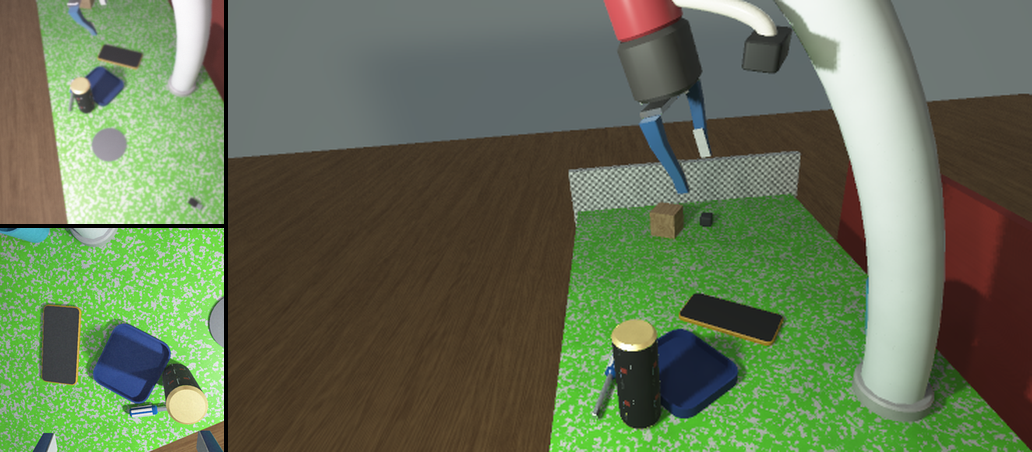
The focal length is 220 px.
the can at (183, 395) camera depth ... 283 millimeters.
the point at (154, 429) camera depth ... 435 millimeters.
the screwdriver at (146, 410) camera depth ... 416 millimeters.
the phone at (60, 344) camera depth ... 441 millimeters.
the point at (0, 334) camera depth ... 471 millimeters.
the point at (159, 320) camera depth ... 408 millimeters.
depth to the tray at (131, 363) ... 424 millimeters.
